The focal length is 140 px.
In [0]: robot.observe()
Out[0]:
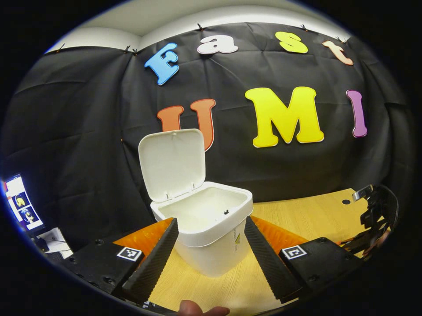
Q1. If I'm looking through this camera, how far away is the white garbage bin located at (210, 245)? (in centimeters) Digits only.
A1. 20.9

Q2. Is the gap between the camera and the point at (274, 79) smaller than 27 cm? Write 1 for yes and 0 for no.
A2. 0

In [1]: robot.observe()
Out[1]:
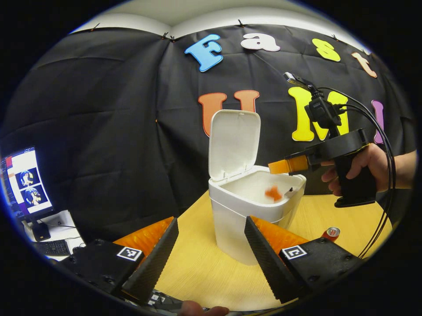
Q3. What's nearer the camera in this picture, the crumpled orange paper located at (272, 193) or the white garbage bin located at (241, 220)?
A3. white garbage bin

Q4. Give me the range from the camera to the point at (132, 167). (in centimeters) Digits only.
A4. 67.8

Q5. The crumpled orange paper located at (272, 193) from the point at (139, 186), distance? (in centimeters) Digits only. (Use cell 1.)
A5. 67.8

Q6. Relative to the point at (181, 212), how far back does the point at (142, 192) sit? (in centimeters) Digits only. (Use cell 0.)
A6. 41.1

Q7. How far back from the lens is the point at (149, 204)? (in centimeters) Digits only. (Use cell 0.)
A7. 79.4

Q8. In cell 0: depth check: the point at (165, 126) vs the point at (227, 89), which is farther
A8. point at (165, 126)

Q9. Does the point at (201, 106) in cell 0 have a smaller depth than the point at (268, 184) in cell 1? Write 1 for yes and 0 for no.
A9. 0

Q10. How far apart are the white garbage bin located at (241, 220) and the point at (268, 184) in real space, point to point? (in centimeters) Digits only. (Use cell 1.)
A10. 19.8

